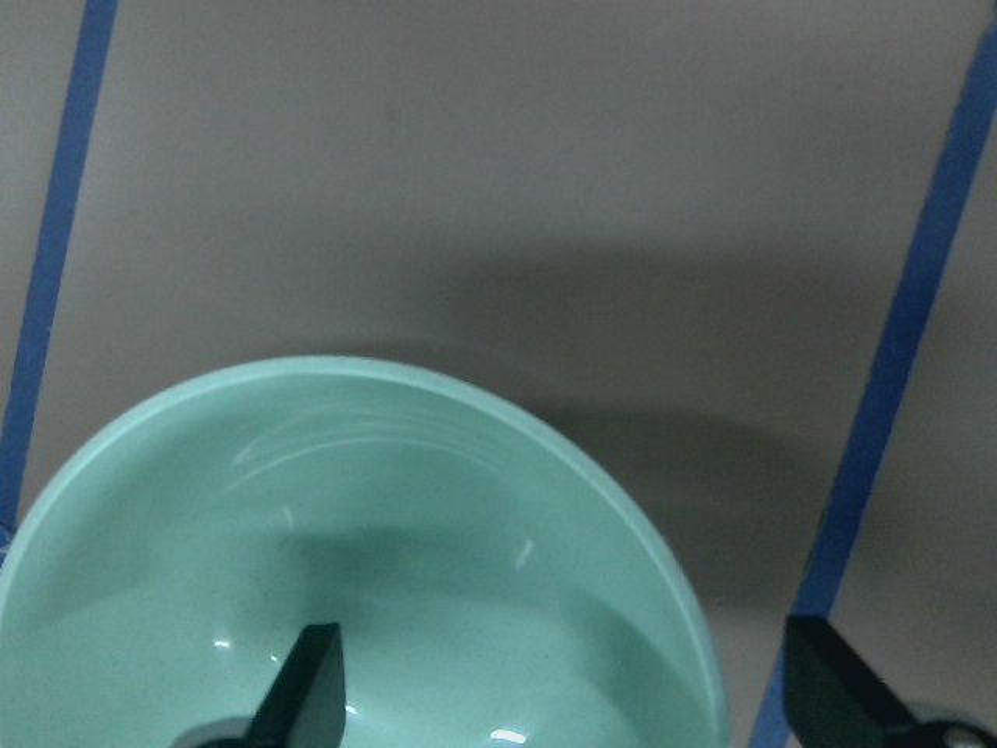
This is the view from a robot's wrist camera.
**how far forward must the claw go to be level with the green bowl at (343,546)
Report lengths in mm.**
33 mm

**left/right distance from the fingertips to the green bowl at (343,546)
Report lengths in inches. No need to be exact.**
2 in left

